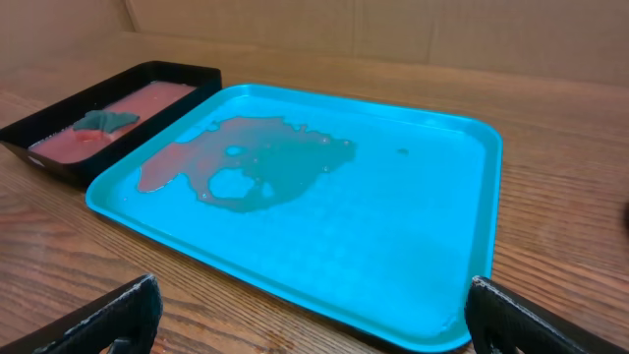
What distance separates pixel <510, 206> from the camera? 30.5 cm.
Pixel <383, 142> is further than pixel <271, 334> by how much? 16.5 cm.
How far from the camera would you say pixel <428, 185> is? 33.1 cm.
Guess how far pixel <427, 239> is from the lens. 28.0 cm.
